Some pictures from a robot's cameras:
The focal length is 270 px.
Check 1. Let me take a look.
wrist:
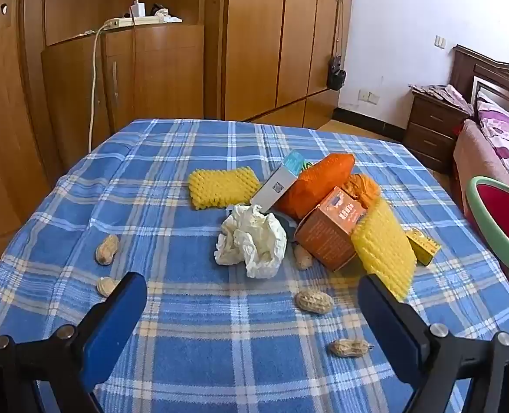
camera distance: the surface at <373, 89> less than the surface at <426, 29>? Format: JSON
{"estimate": false}
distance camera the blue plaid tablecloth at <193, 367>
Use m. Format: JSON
{"estimate_m": 0.149}
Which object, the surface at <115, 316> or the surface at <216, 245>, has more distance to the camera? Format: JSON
{"estimate": "surface at <216, 245>"}
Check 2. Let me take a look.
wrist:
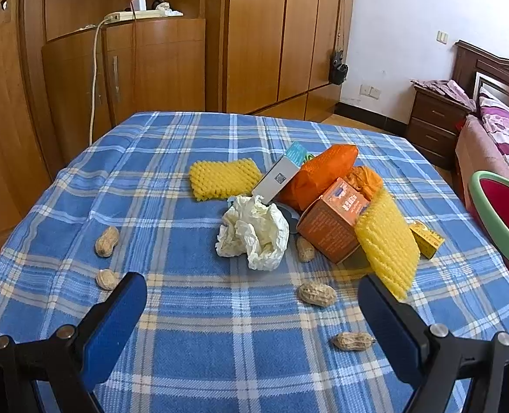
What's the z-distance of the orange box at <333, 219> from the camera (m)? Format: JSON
{"estimate_m": 0.201}
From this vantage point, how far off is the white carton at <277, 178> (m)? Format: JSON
{"estimate_m": 0.234}
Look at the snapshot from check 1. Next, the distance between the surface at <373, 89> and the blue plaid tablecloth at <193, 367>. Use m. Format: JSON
{"estimate_m": 2.345}
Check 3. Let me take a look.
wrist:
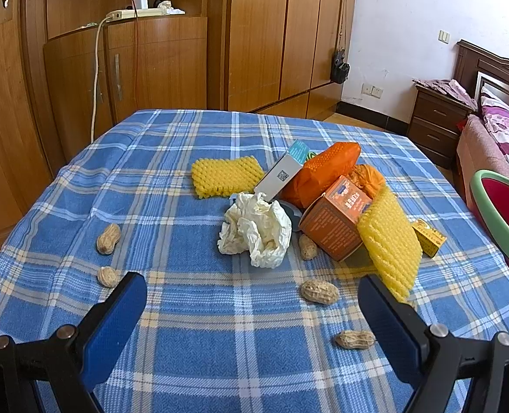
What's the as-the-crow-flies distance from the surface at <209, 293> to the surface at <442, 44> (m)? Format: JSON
{"estimate_m": 2.325}
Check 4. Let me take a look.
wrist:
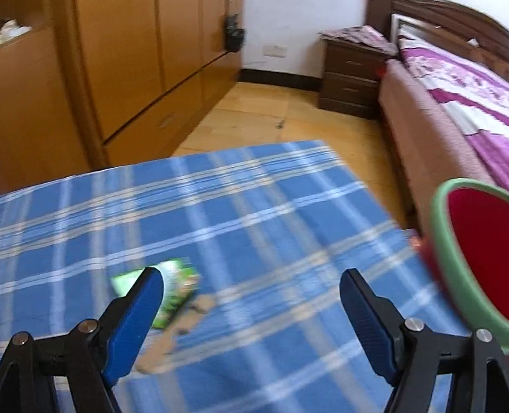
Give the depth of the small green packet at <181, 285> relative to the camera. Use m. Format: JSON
{"estimate_m": 0.199}
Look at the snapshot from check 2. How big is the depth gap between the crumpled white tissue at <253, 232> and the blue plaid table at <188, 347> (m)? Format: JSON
{"estimate_m": 0.038}
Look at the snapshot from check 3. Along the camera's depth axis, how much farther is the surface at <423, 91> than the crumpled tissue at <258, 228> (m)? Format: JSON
{"estimate_m": 1.251}
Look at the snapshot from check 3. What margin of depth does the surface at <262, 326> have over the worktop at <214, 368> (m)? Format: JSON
{"estimate_m": 0.027}
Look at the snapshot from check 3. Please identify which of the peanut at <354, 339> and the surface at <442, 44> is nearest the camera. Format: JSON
{"estimate": "peanut at <354, 339>"}
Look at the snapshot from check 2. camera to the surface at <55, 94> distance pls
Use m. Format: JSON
{"estimate_m": 0.726}
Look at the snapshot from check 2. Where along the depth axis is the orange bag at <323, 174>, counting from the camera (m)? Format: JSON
{"estimate_m": 0.221}
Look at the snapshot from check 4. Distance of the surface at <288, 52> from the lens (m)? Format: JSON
{"estimate_m": 1.807}
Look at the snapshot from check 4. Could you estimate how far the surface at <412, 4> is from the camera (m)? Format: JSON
{"estimate_m": 1.230}
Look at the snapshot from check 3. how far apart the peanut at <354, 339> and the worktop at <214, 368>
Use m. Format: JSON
{"estimate_m": 0.094}
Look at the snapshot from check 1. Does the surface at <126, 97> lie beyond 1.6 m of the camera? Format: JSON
{"estimate": false}
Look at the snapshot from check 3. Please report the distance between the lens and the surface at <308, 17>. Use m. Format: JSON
{"estimate_m": 1.120}
